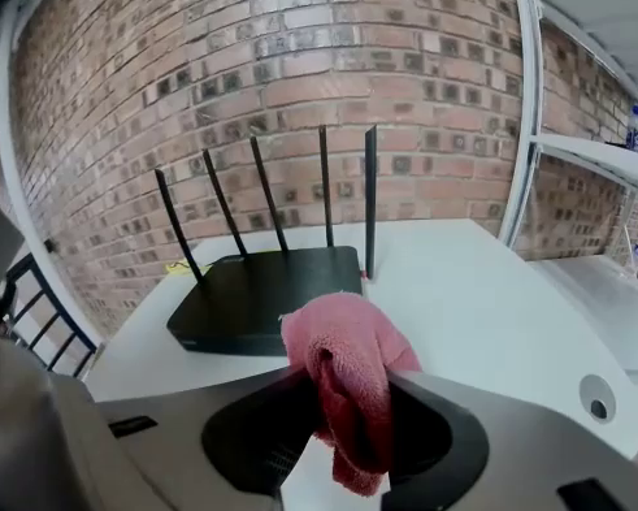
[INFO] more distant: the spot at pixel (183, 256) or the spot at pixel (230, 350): the spot at pixel (183, 256)
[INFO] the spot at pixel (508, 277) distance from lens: 25.4 centimetres
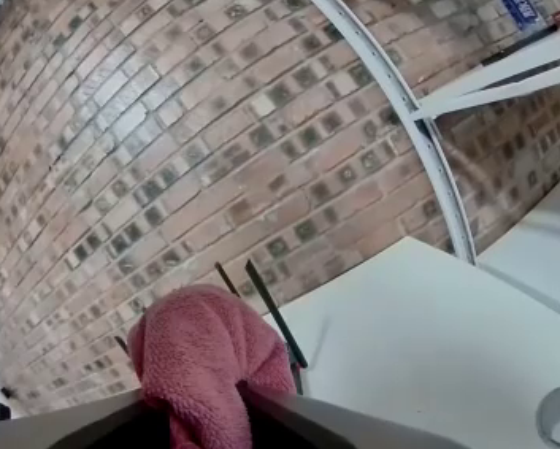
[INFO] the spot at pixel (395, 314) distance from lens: 41.1 centimetres
